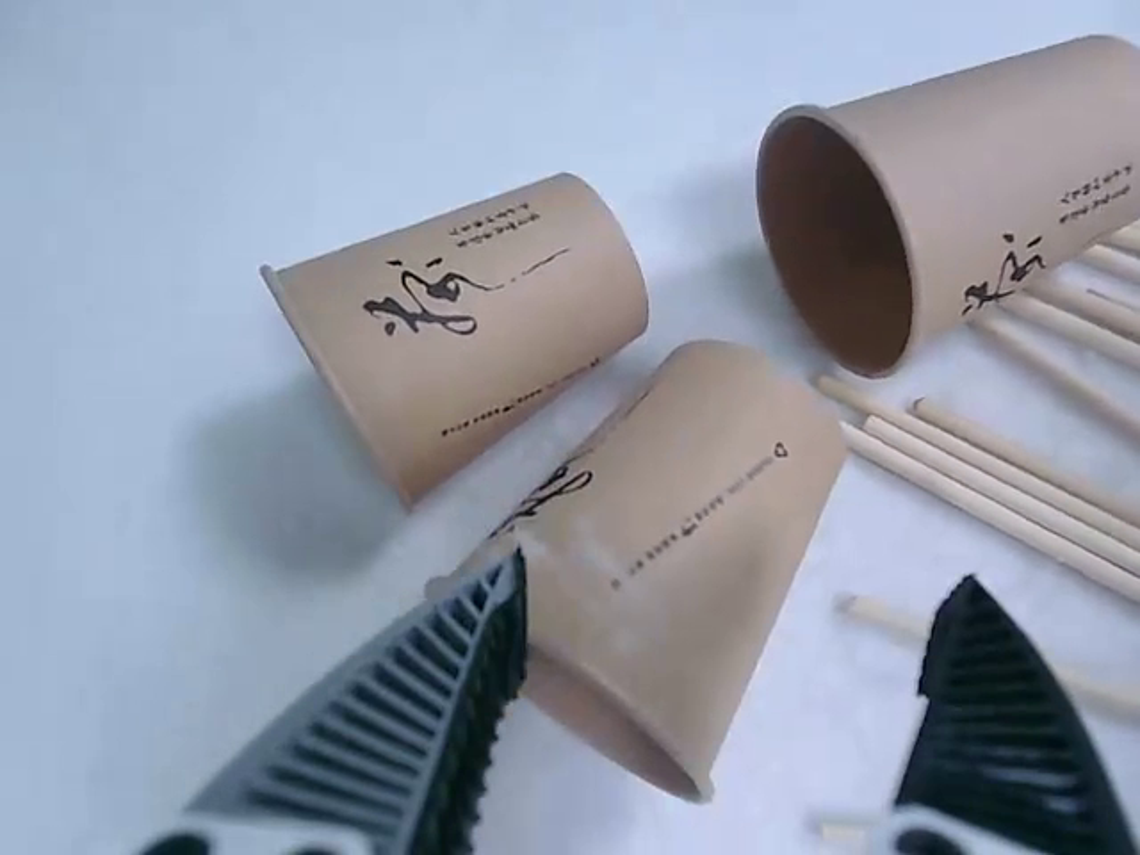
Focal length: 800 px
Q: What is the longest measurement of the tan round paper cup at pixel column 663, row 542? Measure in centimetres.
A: Estimated 9.8cm.
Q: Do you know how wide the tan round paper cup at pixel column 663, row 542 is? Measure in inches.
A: About 2.3in, judging by the image.
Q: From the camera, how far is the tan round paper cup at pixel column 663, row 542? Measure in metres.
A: Estimated at 0.161m.
